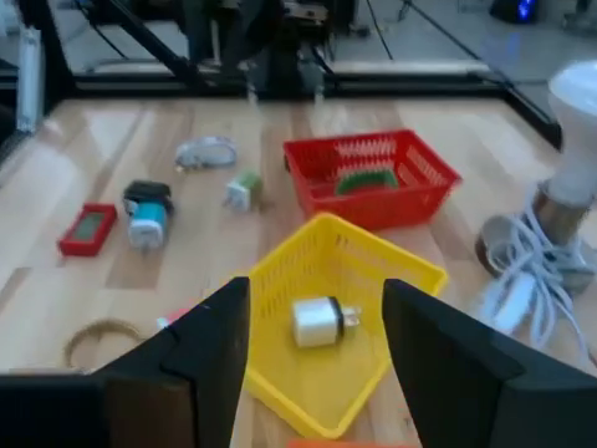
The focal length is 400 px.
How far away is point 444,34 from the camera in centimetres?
373.4

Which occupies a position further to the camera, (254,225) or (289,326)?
(254,225)

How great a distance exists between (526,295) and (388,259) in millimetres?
106

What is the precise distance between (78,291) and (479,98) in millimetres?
667

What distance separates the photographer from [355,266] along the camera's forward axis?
1.124 ft

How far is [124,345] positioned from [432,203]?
302mm

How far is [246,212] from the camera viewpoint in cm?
43.0

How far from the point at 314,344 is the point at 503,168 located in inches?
14.61

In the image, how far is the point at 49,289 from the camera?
33.7cm

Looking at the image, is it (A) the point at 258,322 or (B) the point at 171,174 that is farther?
(B) the point at 171,174

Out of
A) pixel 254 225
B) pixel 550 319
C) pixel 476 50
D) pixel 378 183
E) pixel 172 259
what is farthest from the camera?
pixel 476 50

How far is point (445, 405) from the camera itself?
2.93 inches

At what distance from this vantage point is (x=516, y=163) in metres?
0.535

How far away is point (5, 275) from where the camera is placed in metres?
0.347

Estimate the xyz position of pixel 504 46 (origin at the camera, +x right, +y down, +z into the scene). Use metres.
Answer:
(1.747, -1.508, 3.517)

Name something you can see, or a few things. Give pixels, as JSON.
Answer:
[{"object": "green ring", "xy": [365, 181]}]

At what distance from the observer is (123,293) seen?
0.339m

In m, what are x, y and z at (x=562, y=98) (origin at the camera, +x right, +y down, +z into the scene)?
(0.183, -0.087, 0.288)
